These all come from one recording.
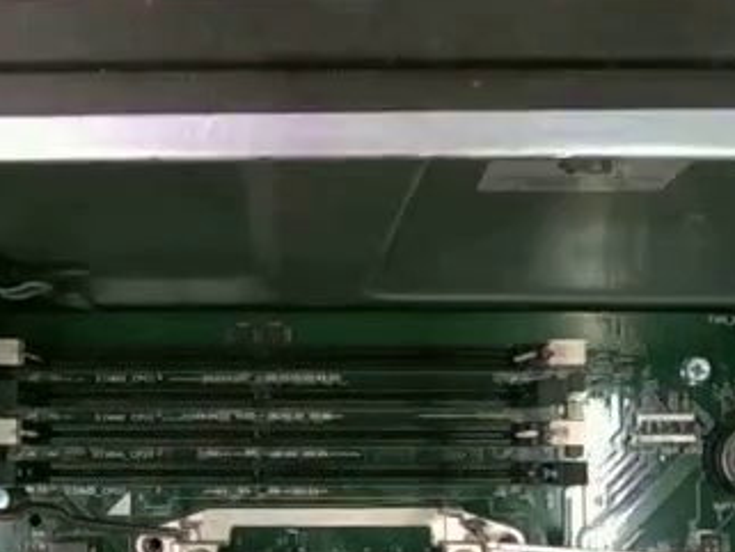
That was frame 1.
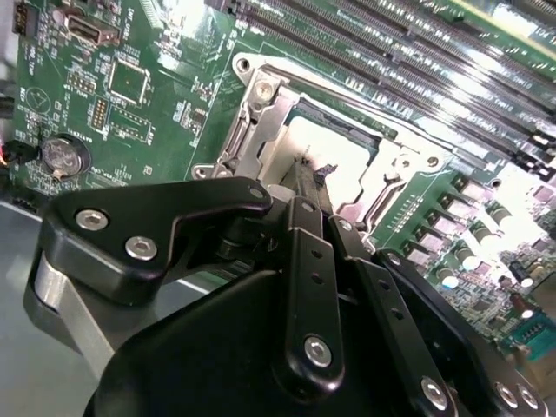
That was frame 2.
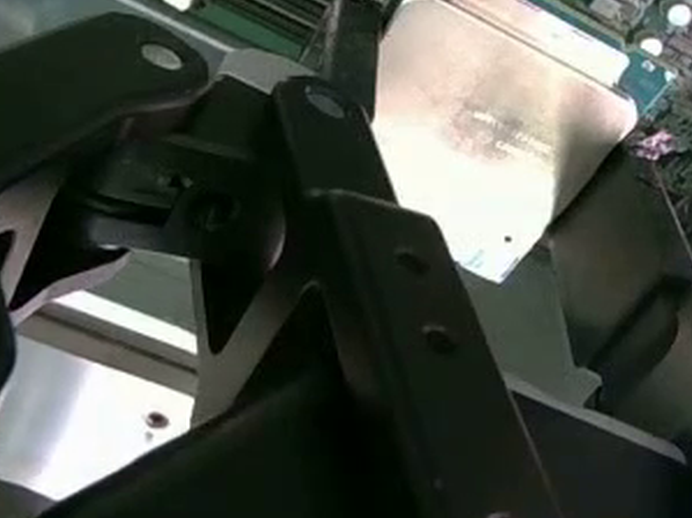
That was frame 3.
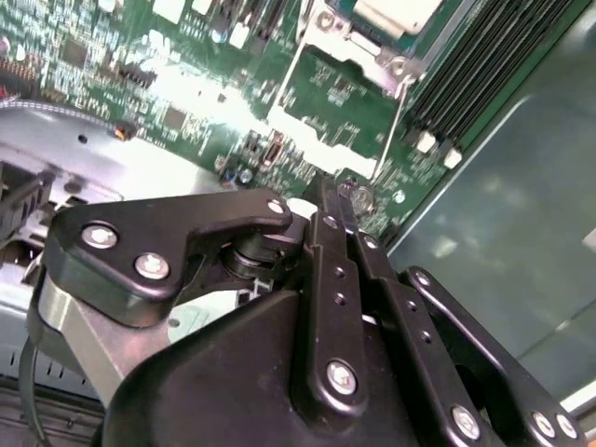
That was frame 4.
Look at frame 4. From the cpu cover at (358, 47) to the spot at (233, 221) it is 5 inches.
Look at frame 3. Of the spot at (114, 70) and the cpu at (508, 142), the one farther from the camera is the cpu at (508, 142).
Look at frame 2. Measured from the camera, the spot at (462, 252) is 7 inches away.
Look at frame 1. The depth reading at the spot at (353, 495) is 9 inches.
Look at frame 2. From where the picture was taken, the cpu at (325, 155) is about 6 inches away.
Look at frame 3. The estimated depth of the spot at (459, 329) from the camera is 3 inches.
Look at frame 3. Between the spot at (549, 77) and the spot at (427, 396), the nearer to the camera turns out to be the spot at (427, 396).
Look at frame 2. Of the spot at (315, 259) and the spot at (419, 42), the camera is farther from the spot at (419, 42).
